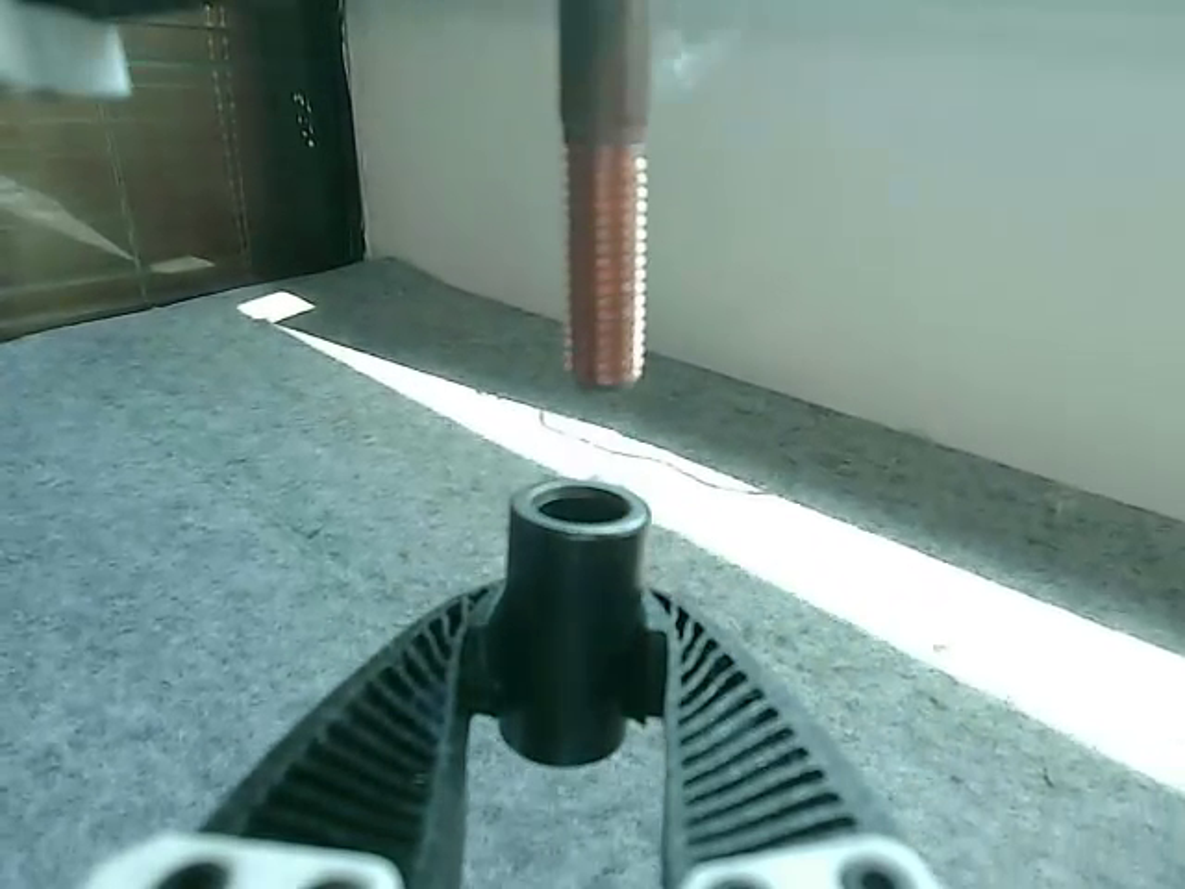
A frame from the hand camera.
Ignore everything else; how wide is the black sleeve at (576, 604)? The black sleeve at (576, 604) has a width of 0.8 inches.
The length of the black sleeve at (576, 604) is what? The actual length of the black sleeve at (576, 604) is close to 1.5 inches.
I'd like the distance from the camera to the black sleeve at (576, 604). Measured from the camera, the black sleeve at (576, 604) is 4.3 inches away.
